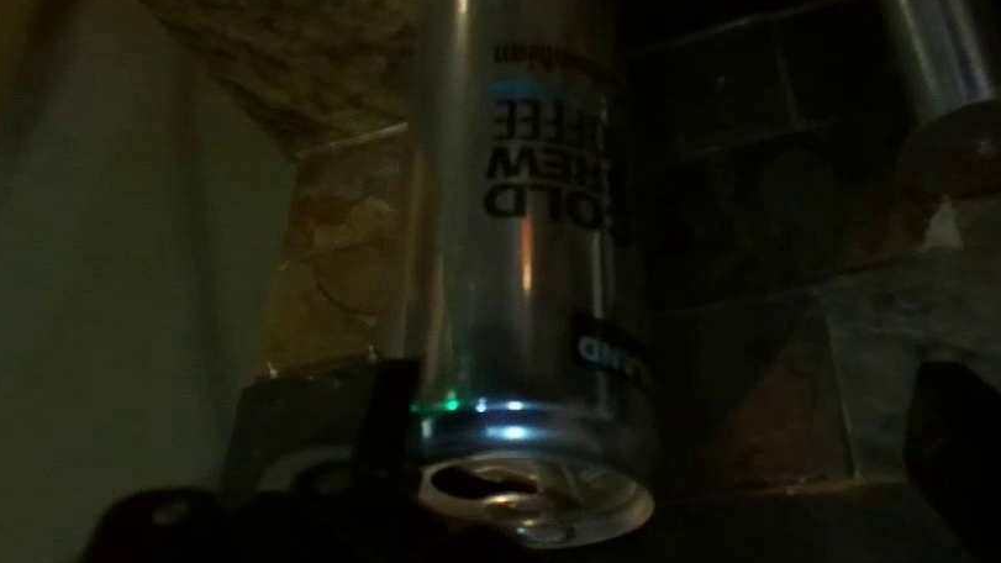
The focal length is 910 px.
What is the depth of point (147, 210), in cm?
36.6
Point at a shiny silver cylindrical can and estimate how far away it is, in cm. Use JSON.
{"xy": [528, 322], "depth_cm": 17.3}
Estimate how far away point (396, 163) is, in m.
0.307
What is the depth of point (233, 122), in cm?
37.1
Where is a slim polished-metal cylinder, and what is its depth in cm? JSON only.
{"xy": [978, 141], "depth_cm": 19.7}
